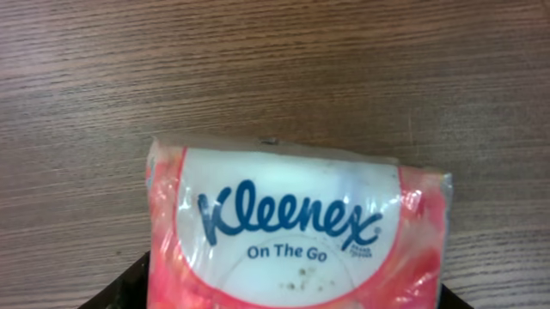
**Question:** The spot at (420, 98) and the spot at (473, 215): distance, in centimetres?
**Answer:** My estimate is 8.2 centimetres.

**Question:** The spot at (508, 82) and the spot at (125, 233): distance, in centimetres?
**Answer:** My estimate is 24.7 centimetres.

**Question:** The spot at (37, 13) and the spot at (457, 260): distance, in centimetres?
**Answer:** My estimate is 29.2 centimetres.

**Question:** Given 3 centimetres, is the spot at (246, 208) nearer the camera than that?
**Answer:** Nope

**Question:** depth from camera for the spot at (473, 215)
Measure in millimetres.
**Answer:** The camera is 172 millimetres from the spot at (473, 215).

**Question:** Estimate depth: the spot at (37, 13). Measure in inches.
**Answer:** Around 6.2 inches.

